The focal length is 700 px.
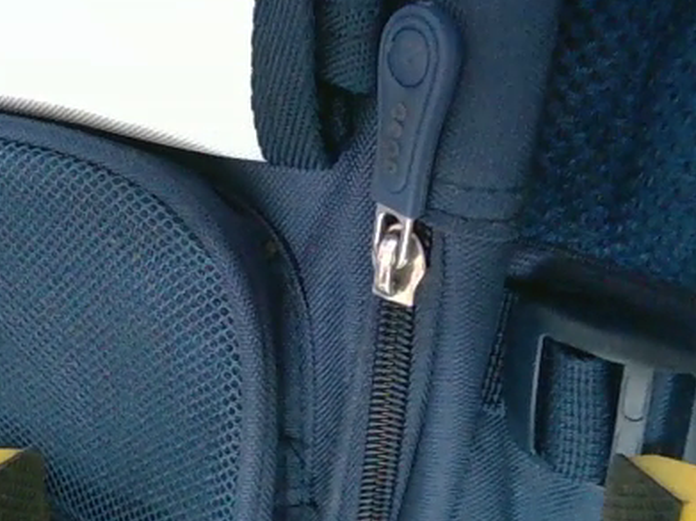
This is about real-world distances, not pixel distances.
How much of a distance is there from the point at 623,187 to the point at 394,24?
45 millimetres

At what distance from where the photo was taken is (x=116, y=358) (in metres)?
0.14

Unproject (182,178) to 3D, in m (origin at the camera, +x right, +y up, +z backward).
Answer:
(-0.031, 0.015, -0.127)

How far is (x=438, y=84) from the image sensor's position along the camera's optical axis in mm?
96

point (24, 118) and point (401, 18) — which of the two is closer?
point (401, 18)

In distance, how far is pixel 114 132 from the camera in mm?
127

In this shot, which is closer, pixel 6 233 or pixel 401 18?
pixel 401 18

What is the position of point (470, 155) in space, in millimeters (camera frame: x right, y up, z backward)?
(18, 15, -101)

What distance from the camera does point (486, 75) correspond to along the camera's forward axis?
0.10 m

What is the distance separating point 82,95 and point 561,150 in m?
0.08

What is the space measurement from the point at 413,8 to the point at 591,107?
0.112 ft

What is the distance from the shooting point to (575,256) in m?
0.12

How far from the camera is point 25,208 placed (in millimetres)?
137

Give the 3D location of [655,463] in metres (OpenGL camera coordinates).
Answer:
(0.038, -0.025, -0.089)

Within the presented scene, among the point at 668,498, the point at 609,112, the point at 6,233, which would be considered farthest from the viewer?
the point at 6,233

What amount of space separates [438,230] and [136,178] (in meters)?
0.06

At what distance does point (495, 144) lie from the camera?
100 millimetres

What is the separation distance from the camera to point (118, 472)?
0.491ft

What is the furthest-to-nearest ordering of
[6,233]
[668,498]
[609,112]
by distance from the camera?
[6,233]
[609,112]
[668,498]

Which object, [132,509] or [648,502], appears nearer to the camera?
[648,502]

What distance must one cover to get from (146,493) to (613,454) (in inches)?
3.67

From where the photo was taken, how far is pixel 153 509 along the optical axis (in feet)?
0.48

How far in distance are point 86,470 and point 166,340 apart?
4.3cm
